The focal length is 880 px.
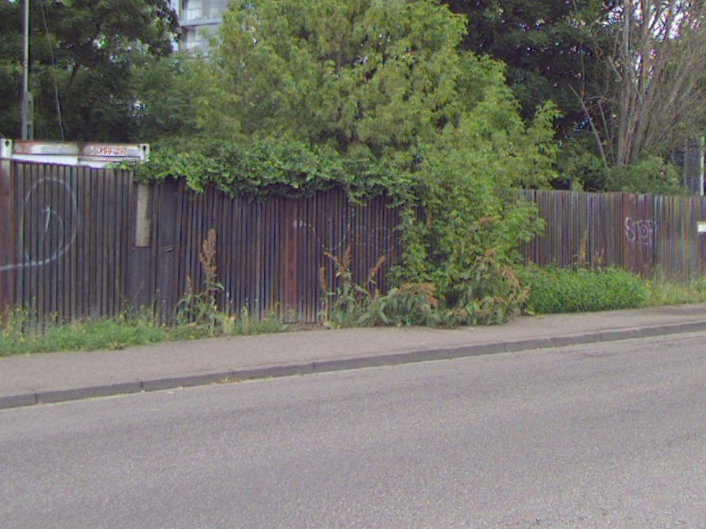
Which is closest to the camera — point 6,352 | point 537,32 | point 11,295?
point 6,352

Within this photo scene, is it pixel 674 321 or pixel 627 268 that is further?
pixel 627 268

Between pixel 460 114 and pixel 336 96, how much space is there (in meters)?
2.26

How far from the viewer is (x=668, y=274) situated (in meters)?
18.4

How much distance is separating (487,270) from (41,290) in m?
6.48

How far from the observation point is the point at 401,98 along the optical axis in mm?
15331

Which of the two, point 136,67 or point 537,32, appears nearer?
point 537,32

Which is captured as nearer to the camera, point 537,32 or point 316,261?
point 316,261

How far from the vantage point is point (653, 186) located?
18.3m

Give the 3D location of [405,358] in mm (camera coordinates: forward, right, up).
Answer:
(9957, 572, -997)

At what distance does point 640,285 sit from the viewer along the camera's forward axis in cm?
1678

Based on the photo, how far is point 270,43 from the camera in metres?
17.0

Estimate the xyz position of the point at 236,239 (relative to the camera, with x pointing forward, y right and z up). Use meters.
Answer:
(11.75, -1.57, 0.33)

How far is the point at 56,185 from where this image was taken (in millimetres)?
10062

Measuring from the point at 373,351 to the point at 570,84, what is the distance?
12.5 metres

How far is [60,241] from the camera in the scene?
398 inches

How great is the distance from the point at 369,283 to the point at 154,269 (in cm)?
292

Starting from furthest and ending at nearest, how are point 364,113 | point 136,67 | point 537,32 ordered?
point 136,67, point 537,32, point 364,113

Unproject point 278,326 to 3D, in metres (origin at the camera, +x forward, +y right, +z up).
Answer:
(11.36, -0.98, -0.76)

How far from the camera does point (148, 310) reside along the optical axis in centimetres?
1059

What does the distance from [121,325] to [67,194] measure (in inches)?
63.1

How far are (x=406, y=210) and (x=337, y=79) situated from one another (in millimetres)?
2961

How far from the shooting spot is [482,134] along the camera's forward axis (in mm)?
15772
